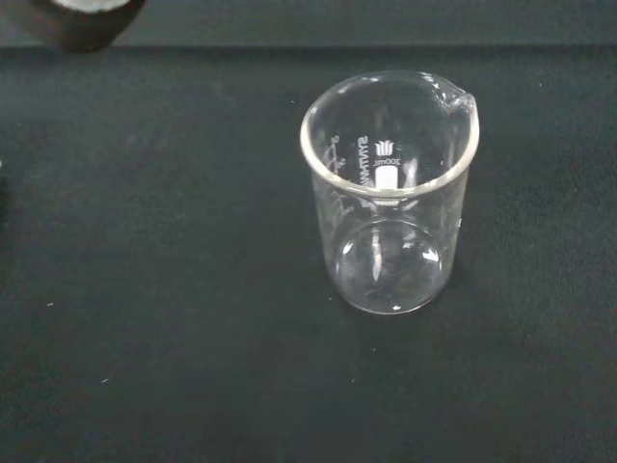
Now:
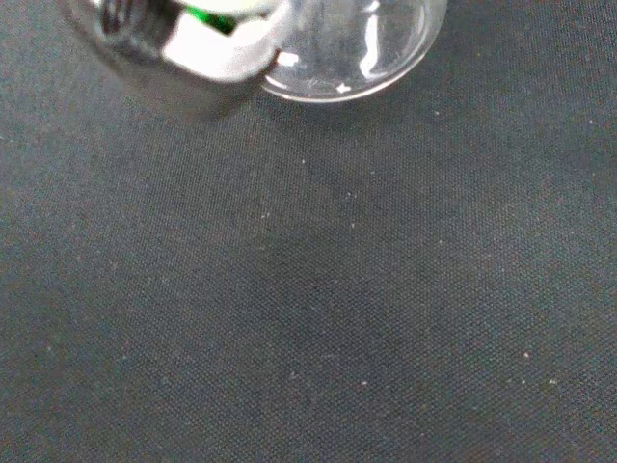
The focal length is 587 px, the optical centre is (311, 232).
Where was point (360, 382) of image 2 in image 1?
out of view
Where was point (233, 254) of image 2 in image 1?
[329, 401]
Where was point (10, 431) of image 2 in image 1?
out of view
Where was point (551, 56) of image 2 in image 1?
[503, 293]
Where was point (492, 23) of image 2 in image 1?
[470, 271]
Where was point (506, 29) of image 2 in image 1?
[478, 275]
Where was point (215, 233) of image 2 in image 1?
[318, 389]
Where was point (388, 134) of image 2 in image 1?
[413, 334]
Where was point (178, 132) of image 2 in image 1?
[295, 327]
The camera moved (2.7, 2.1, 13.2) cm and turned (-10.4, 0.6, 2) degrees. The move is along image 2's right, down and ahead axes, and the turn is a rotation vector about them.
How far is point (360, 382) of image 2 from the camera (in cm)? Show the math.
Match in image 1: out of view, so can't triangulate
Depth ≈ 13.0 cm
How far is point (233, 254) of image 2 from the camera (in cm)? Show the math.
Match in image 1: (329, 401)
Lens distortion: small
With the camera's turn undone = (329, 401) rotated by (10.4, -0.6, -2) degrees = (326, 290)
Disparity in x = 326 − 233 = 93 px
Pixels from centre = 326 − 311 = 15 px
Depth = (focal length × move right − pixels from centre × move ahead) ÷ disparity = (587 × 2.7 − 15 × 13.2) ÷ 93 = (1584.9 − 198) ÷ 93 = 1386.9 ÷ 93 = 14.9 cm
